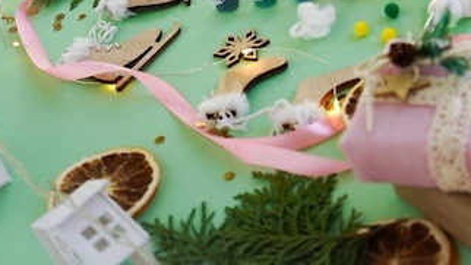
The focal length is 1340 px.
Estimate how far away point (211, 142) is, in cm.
87.2
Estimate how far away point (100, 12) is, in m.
1.01
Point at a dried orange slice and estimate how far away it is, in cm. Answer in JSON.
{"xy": [119, 174], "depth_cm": 85.7}
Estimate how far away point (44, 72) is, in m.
0.96
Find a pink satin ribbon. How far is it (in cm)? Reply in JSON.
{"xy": [186, 113], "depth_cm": 89.3}
